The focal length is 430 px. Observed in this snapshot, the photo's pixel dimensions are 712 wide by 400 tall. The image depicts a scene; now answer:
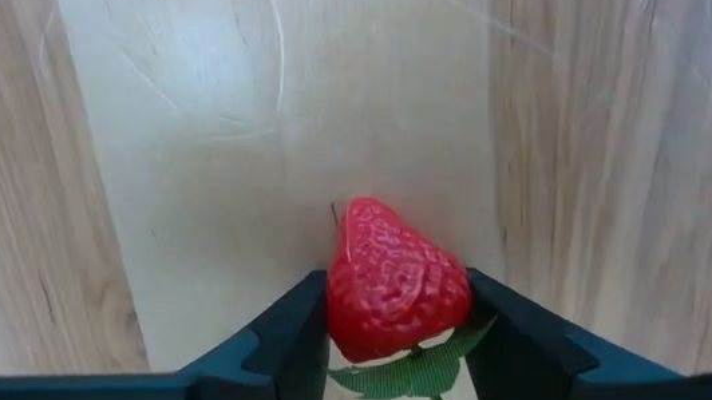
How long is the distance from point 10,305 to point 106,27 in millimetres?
77

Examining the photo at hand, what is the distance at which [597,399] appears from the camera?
0.168 ft

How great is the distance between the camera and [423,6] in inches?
3.66

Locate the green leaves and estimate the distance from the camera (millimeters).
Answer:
[408, 373], 93 millimeters

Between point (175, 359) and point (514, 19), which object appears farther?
point (175, 359)

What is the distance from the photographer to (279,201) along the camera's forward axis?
104mm

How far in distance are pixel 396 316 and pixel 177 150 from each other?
6.2cm

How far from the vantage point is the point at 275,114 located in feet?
0.323

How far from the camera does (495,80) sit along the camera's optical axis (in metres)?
0.098

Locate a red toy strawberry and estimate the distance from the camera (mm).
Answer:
[395, 284], 87 mm

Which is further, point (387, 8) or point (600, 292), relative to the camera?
point (600, 292)

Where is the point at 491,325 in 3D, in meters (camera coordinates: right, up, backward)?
(0.026, -0.024, -0.081)

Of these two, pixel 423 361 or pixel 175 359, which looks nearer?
pixel 423 361

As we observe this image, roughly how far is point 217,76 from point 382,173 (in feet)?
0.140

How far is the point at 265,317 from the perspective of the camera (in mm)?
77

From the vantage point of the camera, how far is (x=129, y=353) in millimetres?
116

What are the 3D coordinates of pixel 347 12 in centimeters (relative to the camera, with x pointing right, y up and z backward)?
(-0.2, 4.0, -9.3)

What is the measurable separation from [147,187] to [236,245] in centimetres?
2.5

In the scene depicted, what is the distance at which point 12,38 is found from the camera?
9.2 cm
